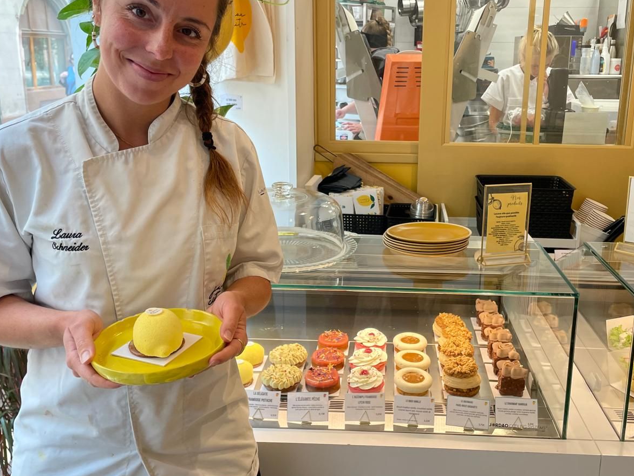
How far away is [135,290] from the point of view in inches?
42.4

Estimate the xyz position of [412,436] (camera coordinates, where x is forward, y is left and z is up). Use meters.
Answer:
(1.56, -0.25, -0.52)

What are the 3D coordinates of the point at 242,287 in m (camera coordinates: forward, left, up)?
(1.20, 0.15, -0.10)

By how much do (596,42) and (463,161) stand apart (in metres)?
1.10

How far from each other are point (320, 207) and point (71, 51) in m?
1.54

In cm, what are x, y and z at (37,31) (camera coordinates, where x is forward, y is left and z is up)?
(257, 118, 87)

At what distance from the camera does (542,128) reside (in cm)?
366

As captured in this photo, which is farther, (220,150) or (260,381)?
(260,381)

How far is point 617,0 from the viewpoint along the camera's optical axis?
11.3 ft

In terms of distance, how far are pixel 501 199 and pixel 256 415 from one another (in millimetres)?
893

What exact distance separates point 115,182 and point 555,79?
10.7ft

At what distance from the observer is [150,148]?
3.63ft

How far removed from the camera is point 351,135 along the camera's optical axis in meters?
3.94

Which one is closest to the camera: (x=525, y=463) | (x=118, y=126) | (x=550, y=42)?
(x=118, y=126)

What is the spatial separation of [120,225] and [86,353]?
0.23 metres

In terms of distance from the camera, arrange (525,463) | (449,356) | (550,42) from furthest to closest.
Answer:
(550,42) > (449,356) > (525,463)

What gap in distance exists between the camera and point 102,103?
1090mm

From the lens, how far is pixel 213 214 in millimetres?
1124

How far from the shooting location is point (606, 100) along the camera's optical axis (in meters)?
3.62

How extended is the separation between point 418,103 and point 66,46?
2.07 meters

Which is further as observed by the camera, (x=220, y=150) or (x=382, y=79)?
(x=382, y=79)

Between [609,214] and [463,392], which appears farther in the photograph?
[609,214]

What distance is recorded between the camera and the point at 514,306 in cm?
186
